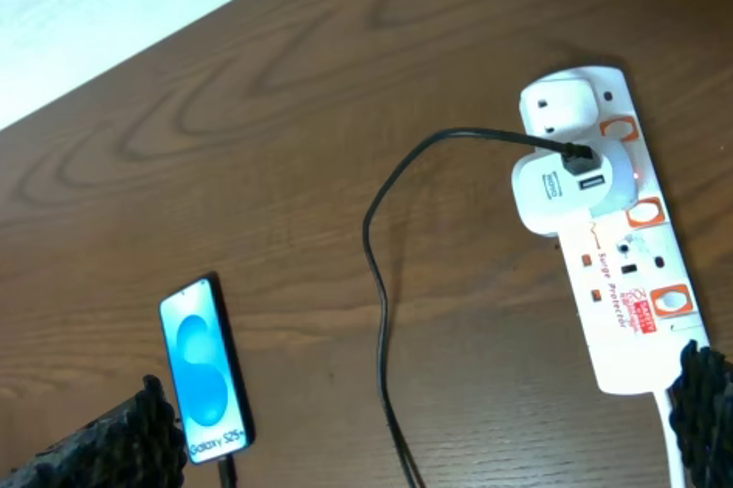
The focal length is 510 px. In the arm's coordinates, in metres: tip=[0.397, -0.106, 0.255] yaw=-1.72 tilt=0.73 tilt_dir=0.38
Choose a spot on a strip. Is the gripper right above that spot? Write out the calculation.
Strip: pixel (629, 288)
Going straight down, the gripper lands at: (574, 351)
Gap right in the picture ≈ 0.037 m
Gap up in the picture ≈ 0.039 m
Picture right, in the arm's axes = (cos(yaw), sin(yaw)) = (cos(-1.72), sin(-1.72)) = (-0.149, -0.989)
Picture up, in the arm's axes = (-sin(yaw), cos(yaw)) = (0.989, -0.149)
Move = gap right × picture right + gap up × picture up = 0.037 × (-0.149, -0.989) + 0.039 × (0.989, -0.149) = (0.033, -0.042) m
New position = tip + move = (0.397, -0.106) + (0.033, -0.042) = (0.430, -0.148) m
Length of the move = √(0.033² + (-0.042)²) = 0.053 m
Lined up (within 0.02 m)? 0.053 ≥ 0.02, so no
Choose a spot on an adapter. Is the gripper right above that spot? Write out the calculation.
Adapter: pixel (555, 195)
Going straight down, the gripper lands at: (574, 351)
Gap right in the picture ≈ 0.000 m
Gap up in the picture ≈ 0.091 m
Picture right, in the arm's axes = (cos(yaw), sin(yaw)) = (cos(-1.72), sin(-1.72)) = (-0.149, -0.989)
Picture up, in the arm's axes = (-sin(yaw), cos(yaw)) = (0.989, -0.149)
Move = gap right × picture right + gap up × picture up = 0.000 × (-0.149, -0.989) + 0.091 × (0.989, -0.149) = (0.090, -0.014) m
New position = tip + move = (0.397, -0.106) + (0.090, -0.014) = (0.487, -0.120) m
Length of the move = √(0.090² + (-0.014)²) = 0.091 m
Lined up (within 0.02 m)? 0.091 ≥ 0.02, so no
